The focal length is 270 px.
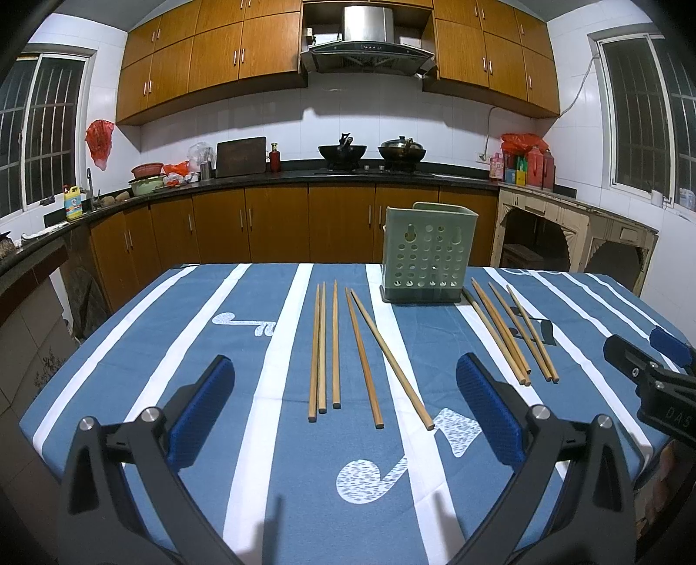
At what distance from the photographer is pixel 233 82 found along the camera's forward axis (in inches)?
51.55

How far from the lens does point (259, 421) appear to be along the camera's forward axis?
203mm

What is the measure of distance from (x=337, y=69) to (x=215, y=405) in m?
2.15

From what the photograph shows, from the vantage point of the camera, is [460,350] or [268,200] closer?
[460,350]

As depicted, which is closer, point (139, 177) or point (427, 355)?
point (427, 355)

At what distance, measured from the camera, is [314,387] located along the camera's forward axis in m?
0.24

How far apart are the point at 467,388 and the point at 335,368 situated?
18.2 cm

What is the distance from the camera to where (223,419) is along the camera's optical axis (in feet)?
0.65

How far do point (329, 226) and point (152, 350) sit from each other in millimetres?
1334

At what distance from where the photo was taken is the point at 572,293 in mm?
428

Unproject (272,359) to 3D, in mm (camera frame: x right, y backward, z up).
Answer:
(-82, -280, -84)

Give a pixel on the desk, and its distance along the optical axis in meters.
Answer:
(174, 348), 0.279 meters

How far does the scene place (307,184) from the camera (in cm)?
141.9

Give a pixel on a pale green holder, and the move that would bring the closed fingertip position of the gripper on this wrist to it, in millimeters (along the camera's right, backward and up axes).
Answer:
(426,257), offset (115, -240, 73)

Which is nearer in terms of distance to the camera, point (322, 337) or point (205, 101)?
point (322, 337)

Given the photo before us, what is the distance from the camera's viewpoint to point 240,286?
442 millimetres

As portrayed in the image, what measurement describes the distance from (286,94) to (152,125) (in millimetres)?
1317

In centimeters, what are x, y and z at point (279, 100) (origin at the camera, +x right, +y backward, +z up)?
(-52.5, -165.4, 141.2)

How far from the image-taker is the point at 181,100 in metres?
1.37
